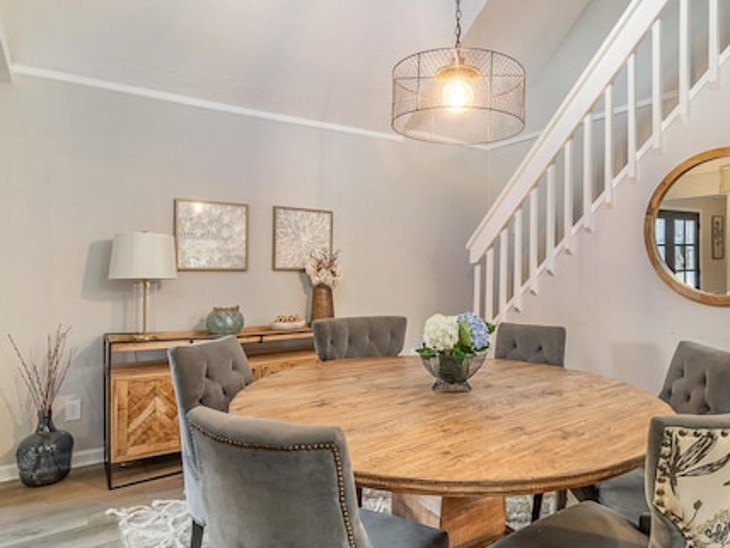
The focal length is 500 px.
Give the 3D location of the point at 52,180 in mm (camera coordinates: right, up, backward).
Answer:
(-1959, 600, -3403)

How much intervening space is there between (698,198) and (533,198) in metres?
0.97

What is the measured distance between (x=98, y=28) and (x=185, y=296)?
70.9 inches

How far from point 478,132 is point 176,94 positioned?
2.55 m

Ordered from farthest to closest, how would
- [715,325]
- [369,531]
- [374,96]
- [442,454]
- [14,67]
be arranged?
[374,96]
[14,67]
[715,325]
[369,531]
[442,454]

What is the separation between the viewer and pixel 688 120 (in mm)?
2469

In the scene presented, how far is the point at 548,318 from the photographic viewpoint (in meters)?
3.20

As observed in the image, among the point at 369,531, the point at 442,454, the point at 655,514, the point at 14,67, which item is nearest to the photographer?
the point at 655,514

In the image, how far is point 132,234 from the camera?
3276 mm

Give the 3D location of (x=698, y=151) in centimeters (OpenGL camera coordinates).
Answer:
(178, 65, -243)

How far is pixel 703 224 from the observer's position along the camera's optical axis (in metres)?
2.42

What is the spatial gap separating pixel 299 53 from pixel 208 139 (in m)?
0.93

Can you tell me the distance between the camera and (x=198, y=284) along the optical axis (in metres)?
3.83

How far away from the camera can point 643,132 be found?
3804mm

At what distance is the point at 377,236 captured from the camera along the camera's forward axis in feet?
15.1

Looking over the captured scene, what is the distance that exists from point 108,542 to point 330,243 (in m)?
2.54

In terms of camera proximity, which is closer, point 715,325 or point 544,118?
point 715,325

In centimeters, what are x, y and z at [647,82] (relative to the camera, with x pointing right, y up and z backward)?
(233, 157, -380)

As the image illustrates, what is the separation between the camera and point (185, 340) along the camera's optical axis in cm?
339

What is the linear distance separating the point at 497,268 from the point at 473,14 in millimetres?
2279

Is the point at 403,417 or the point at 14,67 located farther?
the point at 14,67

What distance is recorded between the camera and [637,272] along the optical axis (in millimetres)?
2704

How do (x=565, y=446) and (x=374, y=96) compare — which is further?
(x=374, y=96)
